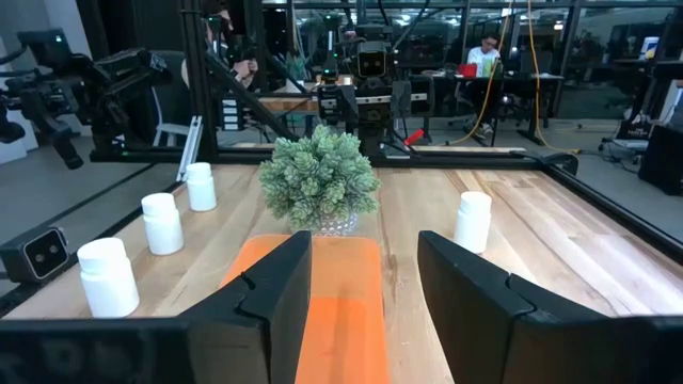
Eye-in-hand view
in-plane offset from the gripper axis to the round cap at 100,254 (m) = 0.22 left, 0.11 down
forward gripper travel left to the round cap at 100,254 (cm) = 17
